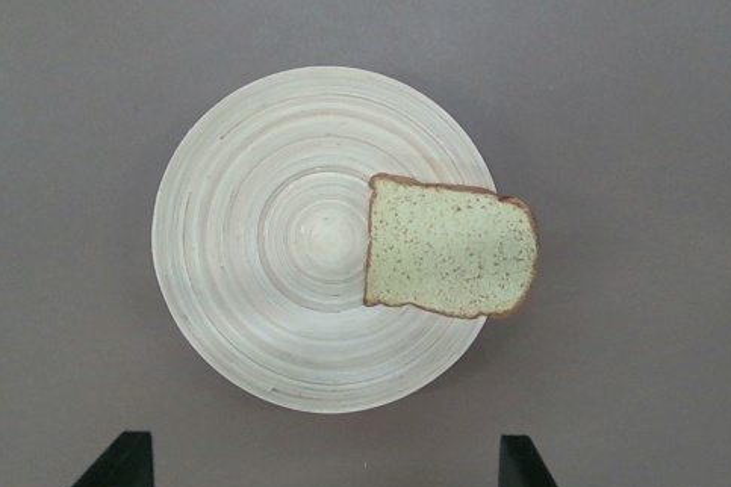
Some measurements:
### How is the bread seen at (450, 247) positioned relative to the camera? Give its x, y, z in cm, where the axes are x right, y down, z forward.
[6.9, 1.9, 48.5]

